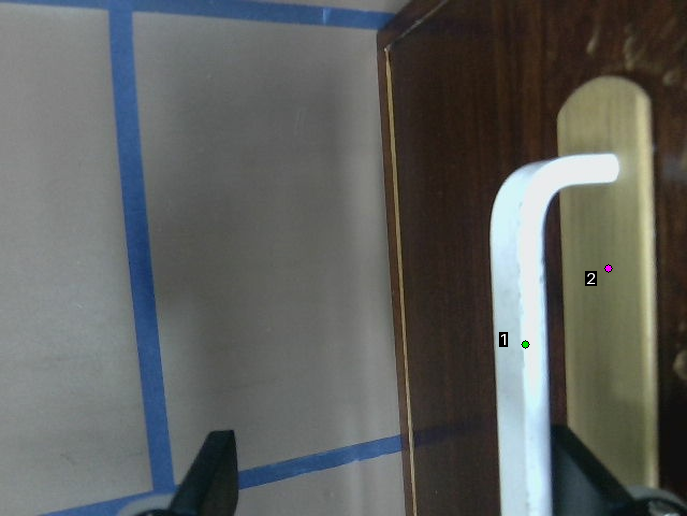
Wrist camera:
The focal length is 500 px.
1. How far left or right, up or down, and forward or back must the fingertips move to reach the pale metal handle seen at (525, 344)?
right: 33 millimeters, up: 40 millimeters, back: 30 millimeters
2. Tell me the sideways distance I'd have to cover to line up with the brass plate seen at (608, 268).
right: 58 millimeters
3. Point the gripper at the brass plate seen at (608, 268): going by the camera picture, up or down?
up
